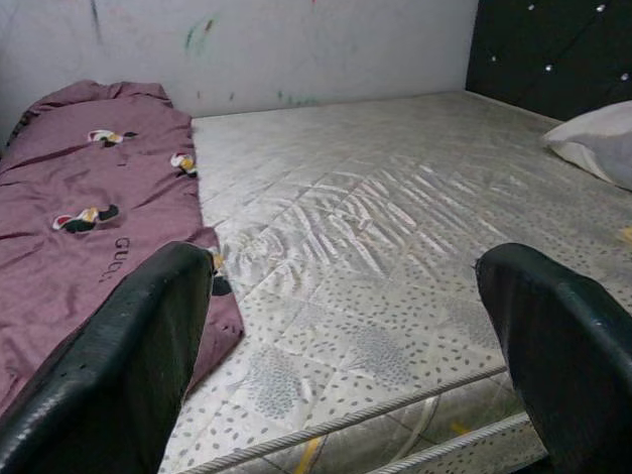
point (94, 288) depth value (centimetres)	65
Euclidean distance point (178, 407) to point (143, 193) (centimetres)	93
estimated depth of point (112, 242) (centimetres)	75
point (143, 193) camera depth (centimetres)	93
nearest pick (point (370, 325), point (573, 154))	point (370, 325)
